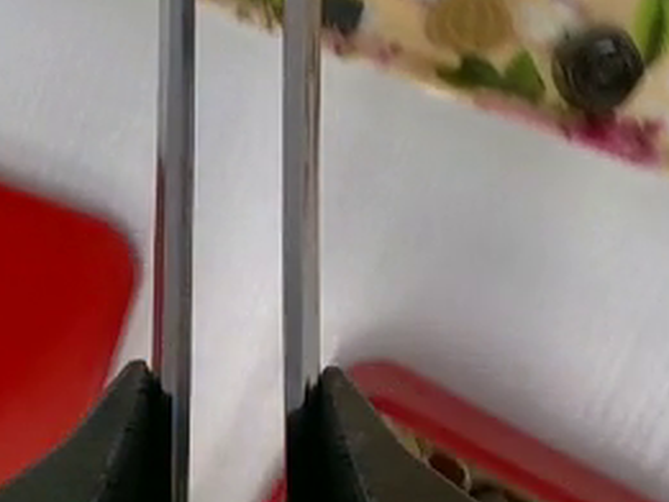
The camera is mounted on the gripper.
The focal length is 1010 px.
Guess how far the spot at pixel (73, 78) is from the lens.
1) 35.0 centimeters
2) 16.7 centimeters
1
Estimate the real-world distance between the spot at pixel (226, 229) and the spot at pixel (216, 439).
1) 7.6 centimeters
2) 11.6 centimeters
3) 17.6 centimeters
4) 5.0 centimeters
1
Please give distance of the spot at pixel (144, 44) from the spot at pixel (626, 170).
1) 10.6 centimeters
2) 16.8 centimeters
2
